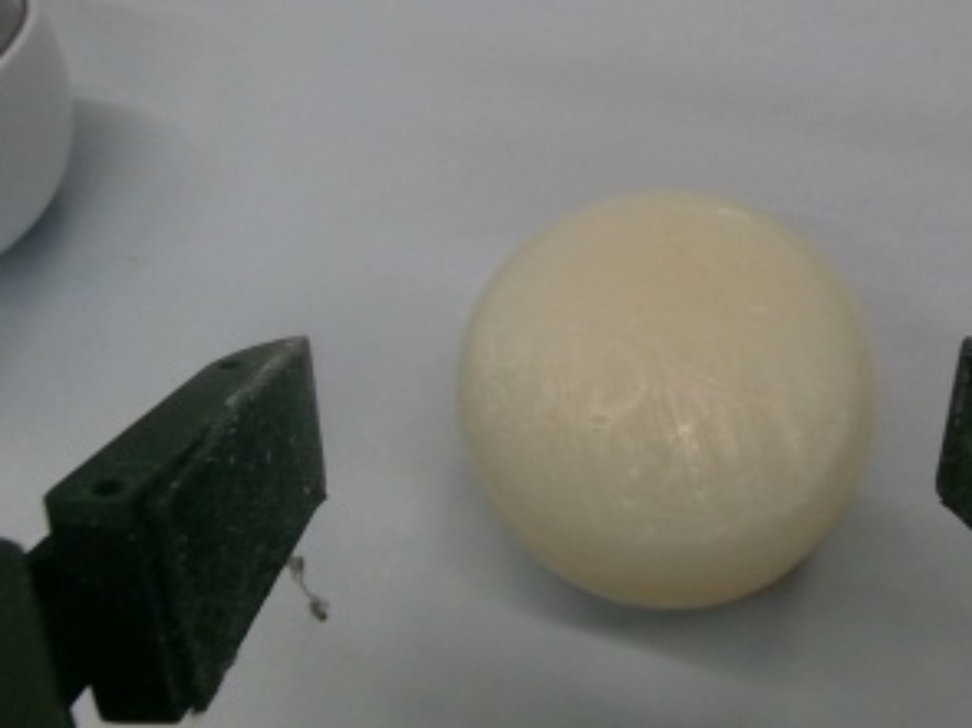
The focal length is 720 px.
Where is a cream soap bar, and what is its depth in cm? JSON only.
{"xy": [667, 390], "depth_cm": 10.3}
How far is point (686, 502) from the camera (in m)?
0.098
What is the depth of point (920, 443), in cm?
13.1
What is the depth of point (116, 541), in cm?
5.9
